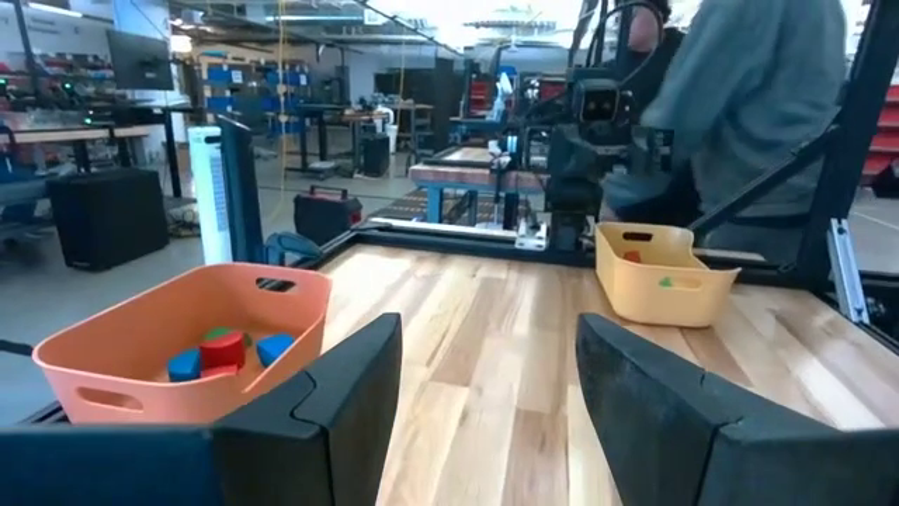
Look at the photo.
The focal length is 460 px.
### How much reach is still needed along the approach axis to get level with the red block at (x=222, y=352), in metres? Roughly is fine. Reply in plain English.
The red block at (x=222, y=352) lies ahead of the gripper tips, along the gripper axis, by 0.25 m.

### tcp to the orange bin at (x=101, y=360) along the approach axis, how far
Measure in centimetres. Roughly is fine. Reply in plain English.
The remaining forward travel before the fingers are even with the orange bin at (x=101, y=360) is 20 cm.

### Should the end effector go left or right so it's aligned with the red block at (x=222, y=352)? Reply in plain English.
From the hand's current position, the red block at (x=222, y=352) is to the left.

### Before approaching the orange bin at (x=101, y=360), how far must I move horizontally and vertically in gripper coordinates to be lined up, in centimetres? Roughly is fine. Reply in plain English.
The in-plane displacement from the gripper axis to the orange bin at (x=101, y=360) amounts to 28 cm left and 14 cm down.

